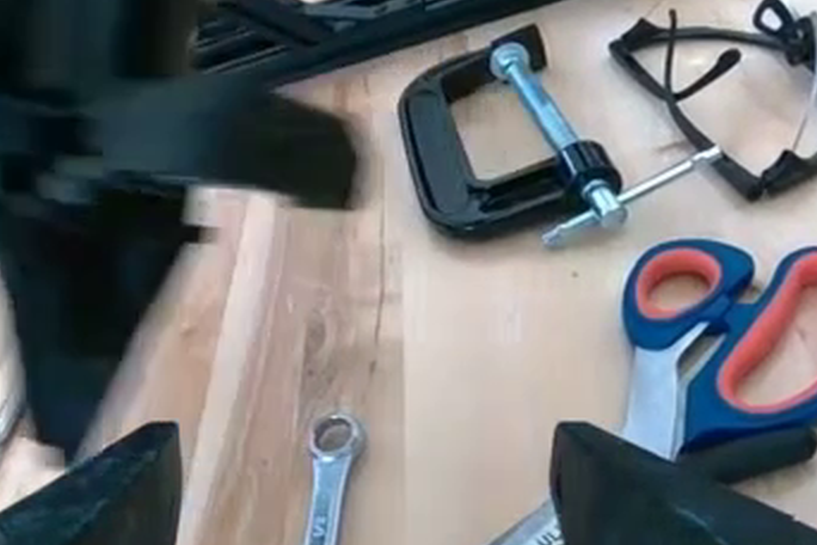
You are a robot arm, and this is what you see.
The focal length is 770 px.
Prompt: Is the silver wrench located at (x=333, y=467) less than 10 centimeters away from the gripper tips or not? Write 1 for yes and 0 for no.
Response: 0

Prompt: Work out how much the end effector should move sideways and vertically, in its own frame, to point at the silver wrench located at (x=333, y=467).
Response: 0.3 centimeters right and 9.4 centimeters down

